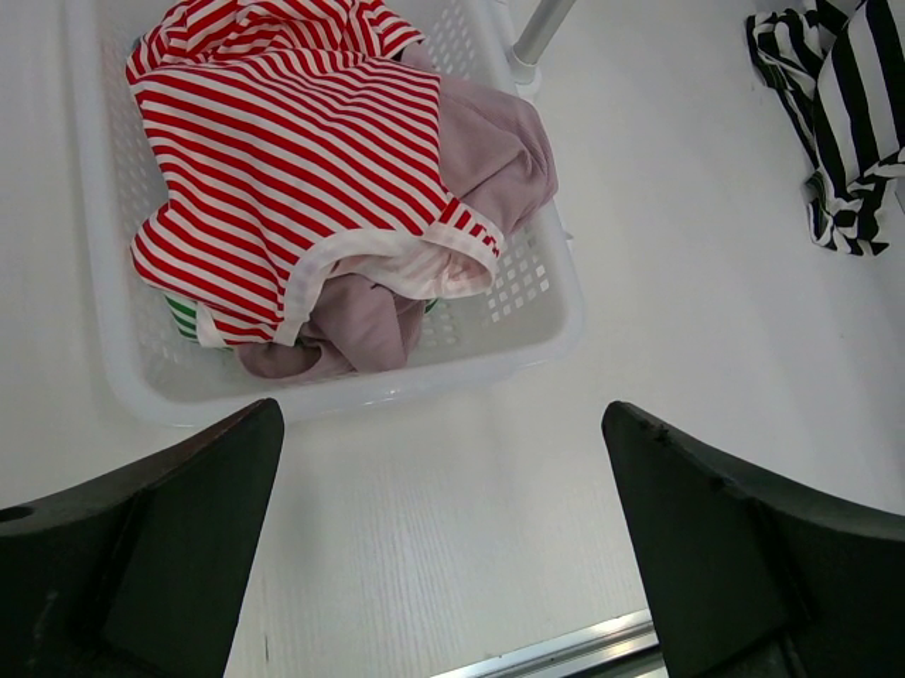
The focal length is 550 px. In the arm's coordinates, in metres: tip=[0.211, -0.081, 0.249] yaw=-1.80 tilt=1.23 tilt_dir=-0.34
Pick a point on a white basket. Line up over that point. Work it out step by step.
White basket: at (523, 324)
Spot straight below the gripper: (341, 490)
Error right in the image ≈ 0.105 m
Error up in the image ≈ 0.107 m
Image right, in the arm's axes = (cos(yaw), sin(yaw)) = (cos(-1.80), sin(-1.80)) = (-0.227, -0.974)
Image up, in the arm's axes = (-sin(yaw), cos(yaw)) = (0.974, -0.227)
Move = error right × image right + error up × image up = 0.105 × (-0.227, -0.974) + 0.107 × (0.974, -0.227) = (0.080, -0.127) m
Goal = tip + move = (0.211, -0.081) + (0.080, -0.127) = (0.291, -0.208) m
Distance to move = √(0.080² + (-0.127)²) = 0.150 m
Lined up before moving (within 0.02 m)? 0.150 ≥ 0.02, so no
